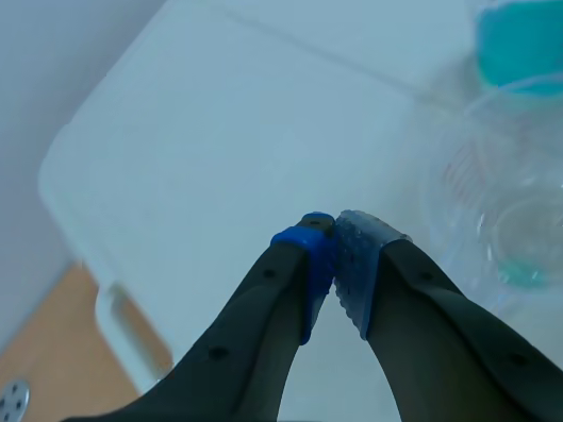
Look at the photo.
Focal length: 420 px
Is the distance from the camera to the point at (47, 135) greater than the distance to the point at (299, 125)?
Yep
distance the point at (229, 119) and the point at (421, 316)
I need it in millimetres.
320
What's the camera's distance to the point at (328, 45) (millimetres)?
358
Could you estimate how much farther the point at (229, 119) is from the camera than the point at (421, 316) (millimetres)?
294
